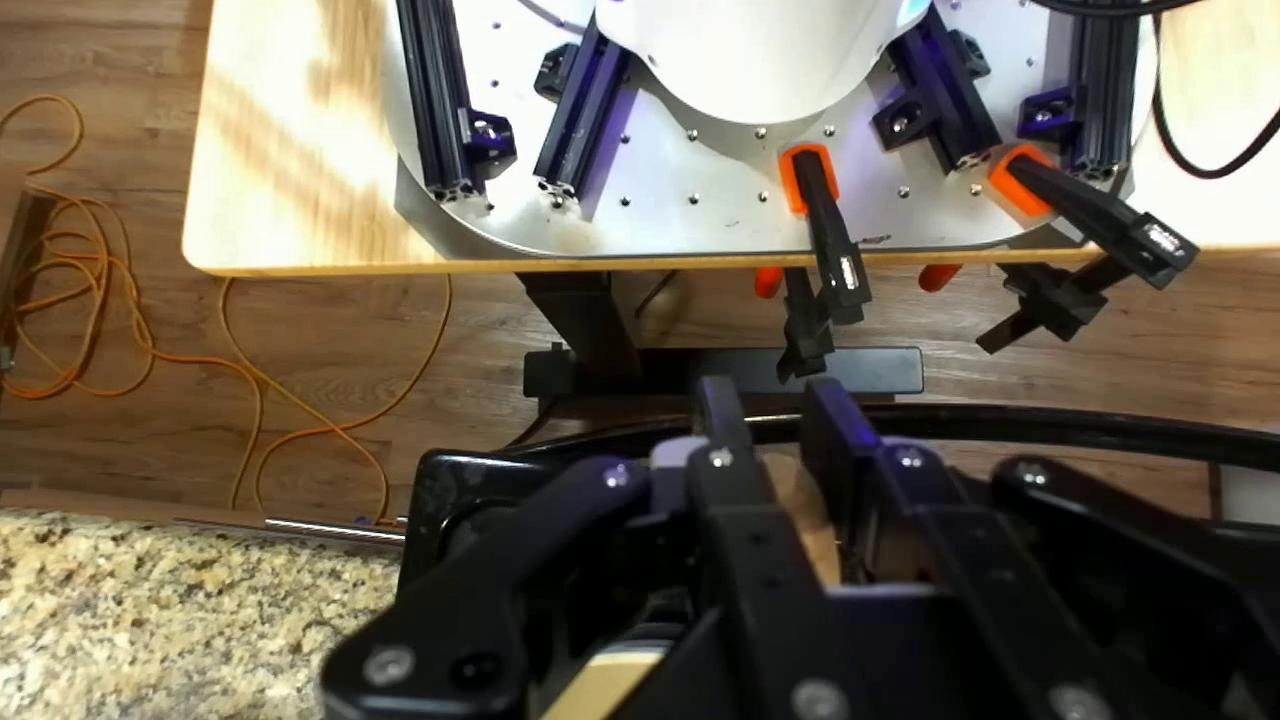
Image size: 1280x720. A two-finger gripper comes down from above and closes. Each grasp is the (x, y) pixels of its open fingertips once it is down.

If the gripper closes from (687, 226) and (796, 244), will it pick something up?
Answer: No

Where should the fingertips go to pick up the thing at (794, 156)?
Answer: [[790, 239], [854, 226]]

